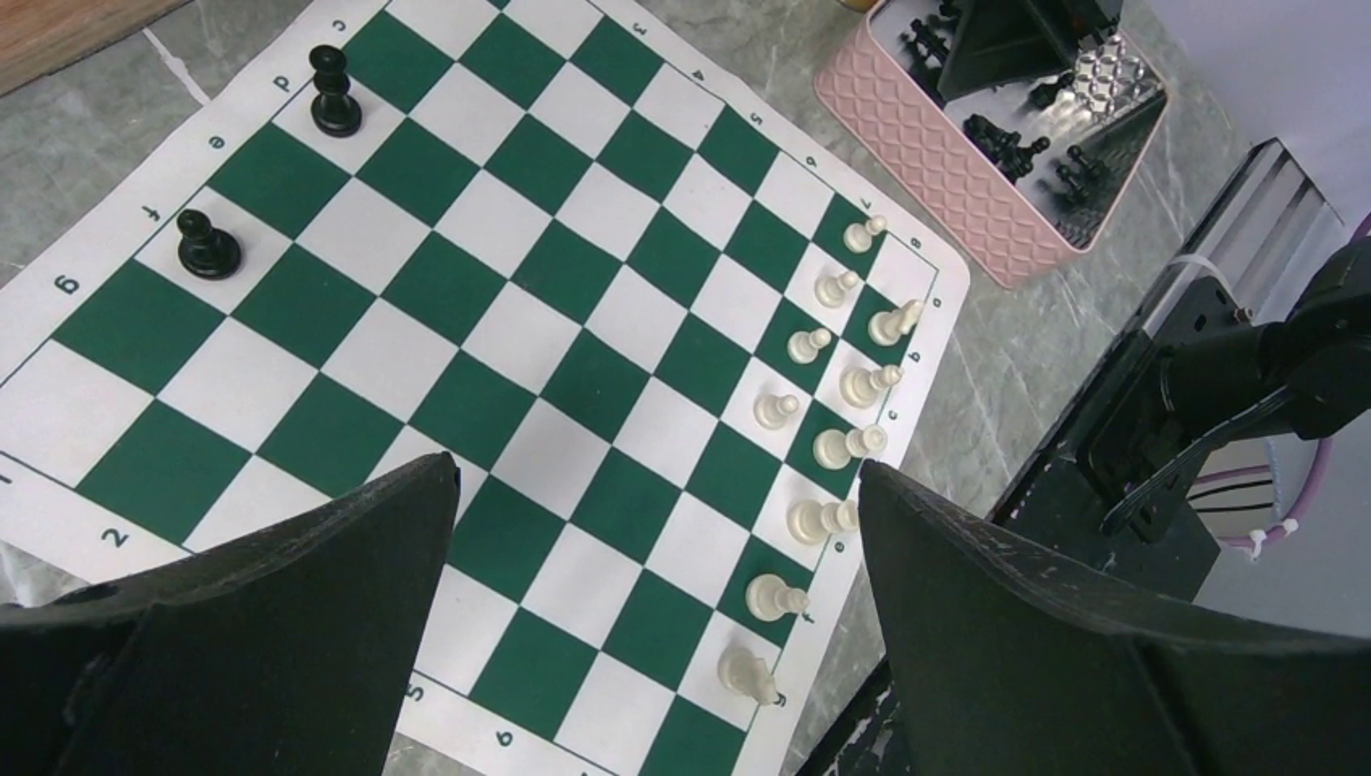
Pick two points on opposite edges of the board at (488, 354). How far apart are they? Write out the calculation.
Actual size ≈ 29.3 cm
Edge pixels: (127, 180), (792, 501)
Size in the image = √((792 - 127)² + (501 - 180)²) = 738 px
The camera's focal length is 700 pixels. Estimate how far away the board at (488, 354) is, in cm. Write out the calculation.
Distance = focal length · actual size / size in the image = 700 · 29.3 / 738 = 27.8 cm
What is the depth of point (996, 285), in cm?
40.6
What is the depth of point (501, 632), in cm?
26.5
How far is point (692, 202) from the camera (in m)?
0.339
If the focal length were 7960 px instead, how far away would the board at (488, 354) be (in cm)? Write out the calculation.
Distance = focal length · actual size / size in the image = 7960 · 29.3 / 738 = 316.0 cm
